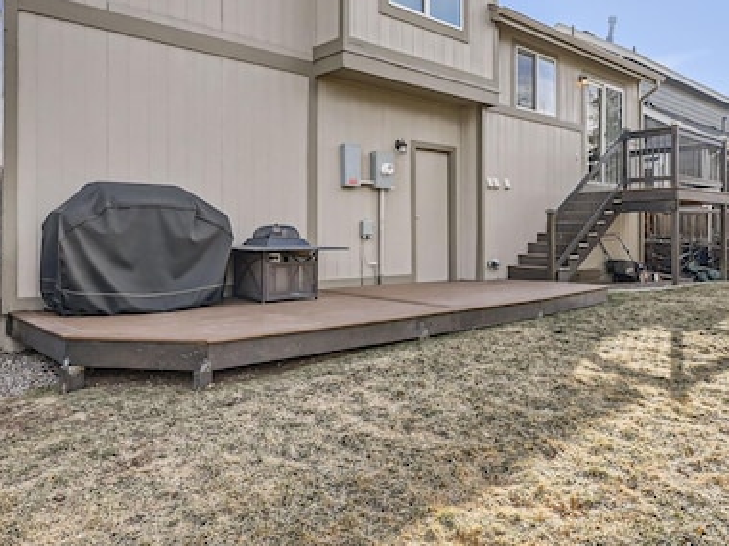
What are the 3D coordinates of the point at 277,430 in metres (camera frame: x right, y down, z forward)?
(-0.47, 0.85, 3.48)

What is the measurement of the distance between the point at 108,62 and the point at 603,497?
18.5ft

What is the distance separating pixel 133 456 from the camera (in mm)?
3212

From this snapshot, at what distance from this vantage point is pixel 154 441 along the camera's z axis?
11.1ft

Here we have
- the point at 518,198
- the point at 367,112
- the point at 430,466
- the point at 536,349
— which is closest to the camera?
the point at 430,466

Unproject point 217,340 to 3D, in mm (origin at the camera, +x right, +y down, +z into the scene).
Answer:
(-964, 430, 4194)

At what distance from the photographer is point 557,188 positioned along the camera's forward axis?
408 inches

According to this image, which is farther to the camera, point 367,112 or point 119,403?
point 367,112

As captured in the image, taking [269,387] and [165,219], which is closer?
[269,387]

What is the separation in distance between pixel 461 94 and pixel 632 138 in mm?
3865

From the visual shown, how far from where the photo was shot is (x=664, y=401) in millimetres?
3768

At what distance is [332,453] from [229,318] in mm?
2220

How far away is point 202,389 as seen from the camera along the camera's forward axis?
4.20 meters

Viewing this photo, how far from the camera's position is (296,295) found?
650 centimetres

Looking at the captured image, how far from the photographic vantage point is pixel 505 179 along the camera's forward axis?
9.43m

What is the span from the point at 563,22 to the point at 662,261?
10746mm

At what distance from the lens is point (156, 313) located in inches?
217

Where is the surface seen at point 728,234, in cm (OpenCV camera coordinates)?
(736, -77, 1146)

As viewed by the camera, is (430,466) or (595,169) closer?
(430,466)

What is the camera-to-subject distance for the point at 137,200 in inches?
216

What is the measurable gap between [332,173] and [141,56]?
2525 millimetres

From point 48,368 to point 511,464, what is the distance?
3.70 metres

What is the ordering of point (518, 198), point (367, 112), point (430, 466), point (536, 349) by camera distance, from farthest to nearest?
point (518, 198), point (367, 112), point (536, 349), point (430, 466)
